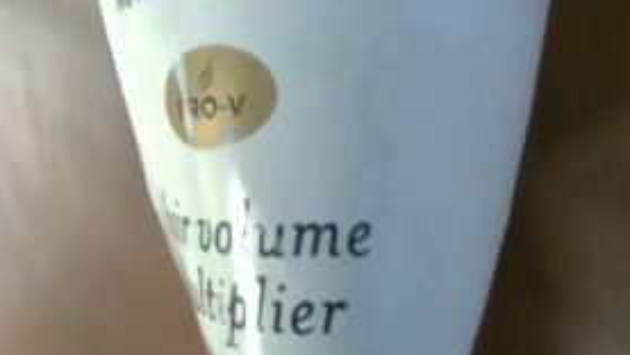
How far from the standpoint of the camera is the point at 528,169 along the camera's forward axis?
0.105 meters

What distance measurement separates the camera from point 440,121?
6.1 centimetres

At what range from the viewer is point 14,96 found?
0.138 m

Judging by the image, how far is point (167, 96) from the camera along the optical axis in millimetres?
64

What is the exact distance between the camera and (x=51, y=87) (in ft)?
0.440

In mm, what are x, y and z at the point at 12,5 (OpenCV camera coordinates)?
(-53, -30, 131)

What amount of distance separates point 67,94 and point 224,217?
82 mm

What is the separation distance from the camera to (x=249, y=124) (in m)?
0.060

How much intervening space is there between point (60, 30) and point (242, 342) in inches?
3.36

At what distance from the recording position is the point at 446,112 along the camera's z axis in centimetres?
6.1

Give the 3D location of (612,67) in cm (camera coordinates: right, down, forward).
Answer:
(3.9, -1.4, 9.6)

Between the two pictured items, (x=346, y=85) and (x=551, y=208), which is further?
(x=551, y=208)

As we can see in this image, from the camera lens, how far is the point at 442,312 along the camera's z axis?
0.064 meters

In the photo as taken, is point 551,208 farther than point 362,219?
Yes

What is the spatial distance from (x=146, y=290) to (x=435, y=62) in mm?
97

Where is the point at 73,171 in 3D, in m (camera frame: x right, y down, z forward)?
(-0.045, -0.001, 0.139)

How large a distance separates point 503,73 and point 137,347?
0.108m

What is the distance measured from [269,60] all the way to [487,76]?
19 mm

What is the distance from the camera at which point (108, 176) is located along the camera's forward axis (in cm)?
13.6

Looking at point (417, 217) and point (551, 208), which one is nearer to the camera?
point (417, 217)
